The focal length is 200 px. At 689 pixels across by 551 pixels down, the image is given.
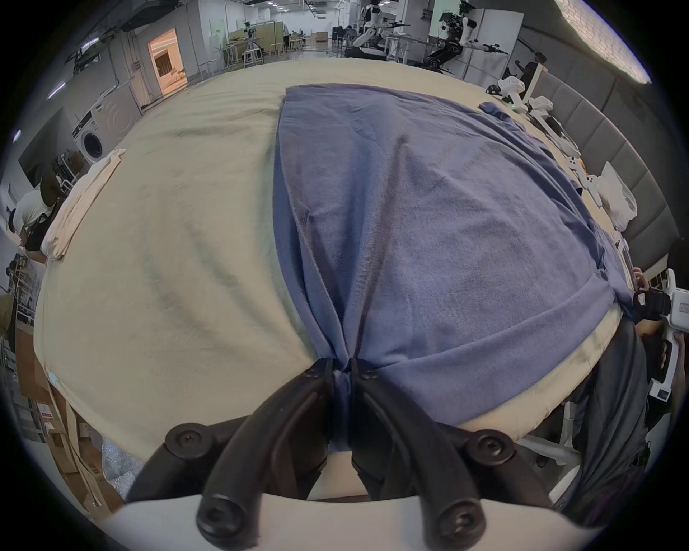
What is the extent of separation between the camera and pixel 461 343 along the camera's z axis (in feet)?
0.342

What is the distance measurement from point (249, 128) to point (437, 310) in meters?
0.274

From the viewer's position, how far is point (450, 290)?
0.381 feet

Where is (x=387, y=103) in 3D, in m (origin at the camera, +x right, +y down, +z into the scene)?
(0.057, -0.230, 0.203)

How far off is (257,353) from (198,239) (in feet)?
0.307

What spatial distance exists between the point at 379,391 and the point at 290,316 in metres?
0.062

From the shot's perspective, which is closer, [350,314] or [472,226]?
[350,314]

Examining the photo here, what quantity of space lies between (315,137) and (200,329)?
195 millimetres

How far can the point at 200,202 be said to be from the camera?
5.39 inches

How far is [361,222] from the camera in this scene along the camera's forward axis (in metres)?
0.132

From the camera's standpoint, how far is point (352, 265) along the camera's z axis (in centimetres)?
12.2

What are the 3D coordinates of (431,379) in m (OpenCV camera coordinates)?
(0.048, 0.058, 0.098)

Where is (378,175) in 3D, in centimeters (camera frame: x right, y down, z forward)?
(2.6, -7.8, 14.4)

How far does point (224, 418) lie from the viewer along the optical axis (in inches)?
3.24

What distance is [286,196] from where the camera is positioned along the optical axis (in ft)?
0.455

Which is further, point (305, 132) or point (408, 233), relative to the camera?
point (305, 132)

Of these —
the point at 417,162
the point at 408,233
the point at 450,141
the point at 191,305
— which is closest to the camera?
the point at 191,305

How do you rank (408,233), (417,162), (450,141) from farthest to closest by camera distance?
1. (450,141)
2. (417,162)
3. (408,233)

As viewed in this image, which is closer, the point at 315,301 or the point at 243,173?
the point at 315,301

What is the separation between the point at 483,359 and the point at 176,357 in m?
0.190

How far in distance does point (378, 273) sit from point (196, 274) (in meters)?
0.119

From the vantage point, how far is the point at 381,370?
0.321 ft

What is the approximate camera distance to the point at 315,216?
134mm
